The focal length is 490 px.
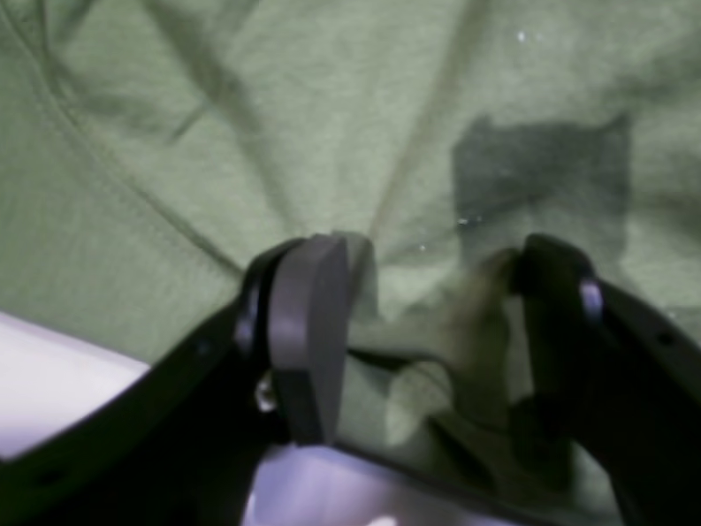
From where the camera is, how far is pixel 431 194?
115 mm

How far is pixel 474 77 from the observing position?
0.377 ft

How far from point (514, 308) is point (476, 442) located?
33mm

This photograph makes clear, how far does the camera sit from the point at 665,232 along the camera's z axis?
106 mm

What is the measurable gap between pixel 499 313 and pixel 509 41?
0.065m

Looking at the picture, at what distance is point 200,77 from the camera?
5.08 inches

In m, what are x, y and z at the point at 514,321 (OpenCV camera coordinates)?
(0.039, 0.014, 0.109)

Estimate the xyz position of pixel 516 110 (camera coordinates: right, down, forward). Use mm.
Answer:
(40, -36, 112)

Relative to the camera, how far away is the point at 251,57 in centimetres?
12.6

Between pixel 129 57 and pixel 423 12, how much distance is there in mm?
73

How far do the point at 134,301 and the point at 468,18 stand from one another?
0.349 feet

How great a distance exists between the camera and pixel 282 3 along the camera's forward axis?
125 millimetres

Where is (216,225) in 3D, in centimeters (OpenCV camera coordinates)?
(-3.2, -0.9, 12.5)

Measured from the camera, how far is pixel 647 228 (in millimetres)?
107

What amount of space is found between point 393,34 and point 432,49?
0.010 meters

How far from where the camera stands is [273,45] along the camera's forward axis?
12.5cm

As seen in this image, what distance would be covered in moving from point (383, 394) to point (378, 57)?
3.21 inches

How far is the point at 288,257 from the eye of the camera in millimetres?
91
